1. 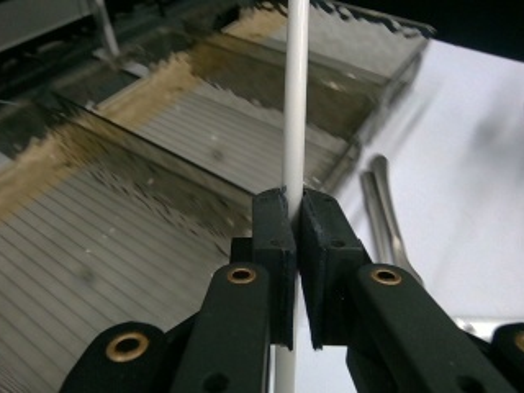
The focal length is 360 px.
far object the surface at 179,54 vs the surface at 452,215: surface at 179,54
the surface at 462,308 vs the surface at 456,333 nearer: surface at 456,333
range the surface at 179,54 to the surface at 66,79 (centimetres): 15.2
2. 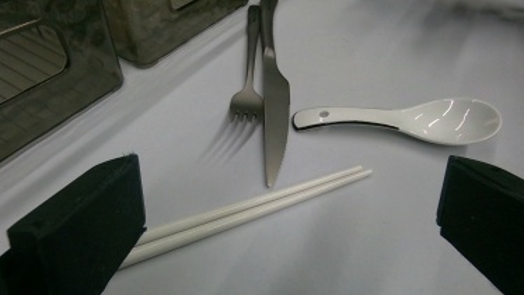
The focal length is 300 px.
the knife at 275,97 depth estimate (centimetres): 21.8
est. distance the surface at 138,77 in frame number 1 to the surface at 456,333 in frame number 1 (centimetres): 42.1
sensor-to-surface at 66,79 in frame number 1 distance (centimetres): 33.5
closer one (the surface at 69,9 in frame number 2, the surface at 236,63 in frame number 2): surface at 69,9 in frame number 2
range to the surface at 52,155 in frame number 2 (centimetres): 17.4
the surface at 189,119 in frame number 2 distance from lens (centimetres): 20.1
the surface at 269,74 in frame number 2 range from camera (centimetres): 23.3
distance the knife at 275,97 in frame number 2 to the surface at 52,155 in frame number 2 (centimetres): 14.4
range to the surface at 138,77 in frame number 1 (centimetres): 40.6
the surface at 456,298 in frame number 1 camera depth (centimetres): 27.3
